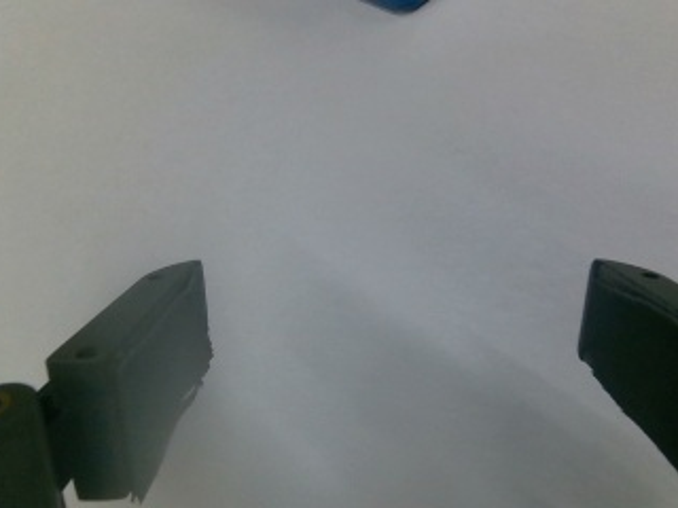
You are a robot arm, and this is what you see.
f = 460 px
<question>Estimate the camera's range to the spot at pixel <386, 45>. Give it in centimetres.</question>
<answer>roughly 20.0 centimetres</answer>
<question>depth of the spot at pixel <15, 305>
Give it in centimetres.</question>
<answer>roughly 15.7 centimetres</answer>
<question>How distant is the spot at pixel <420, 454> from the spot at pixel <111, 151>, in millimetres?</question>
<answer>roughly 162 millimetres</answer>
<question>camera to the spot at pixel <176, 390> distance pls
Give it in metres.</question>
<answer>roughly 0.081 metres</answer>
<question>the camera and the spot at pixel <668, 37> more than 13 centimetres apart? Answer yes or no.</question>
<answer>yes</answer>
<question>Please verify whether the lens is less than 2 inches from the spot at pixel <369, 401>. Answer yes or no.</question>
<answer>no</answer>
